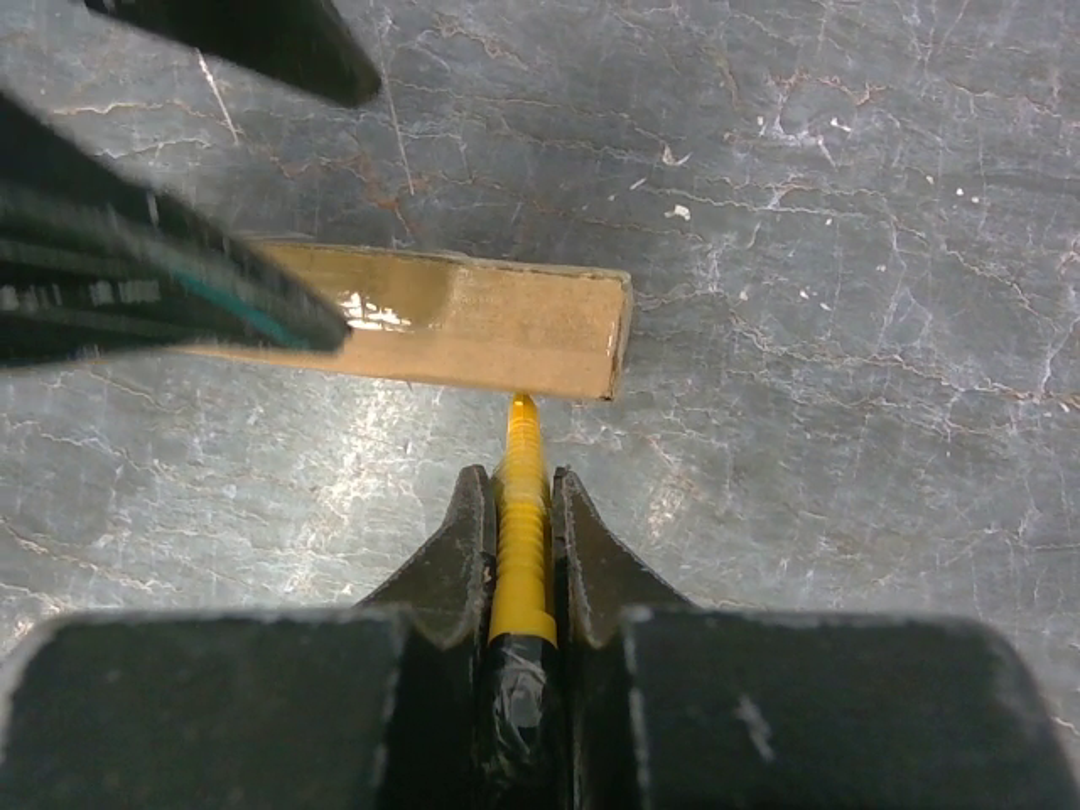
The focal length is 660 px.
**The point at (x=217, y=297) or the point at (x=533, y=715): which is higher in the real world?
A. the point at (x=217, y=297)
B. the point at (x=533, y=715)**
B.

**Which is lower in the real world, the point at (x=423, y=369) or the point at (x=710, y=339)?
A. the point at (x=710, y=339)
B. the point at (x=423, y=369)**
A.

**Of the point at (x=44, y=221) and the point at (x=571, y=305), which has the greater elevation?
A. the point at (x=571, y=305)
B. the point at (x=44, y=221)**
B.

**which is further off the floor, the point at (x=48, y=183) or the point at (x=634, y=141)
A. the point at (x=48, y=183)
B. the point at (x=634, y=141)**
A.

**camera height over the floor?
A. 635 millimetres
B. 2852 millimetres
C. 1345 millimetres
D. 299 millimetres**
D.

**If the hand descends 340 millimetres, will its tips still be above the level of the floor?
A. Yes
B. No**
B.

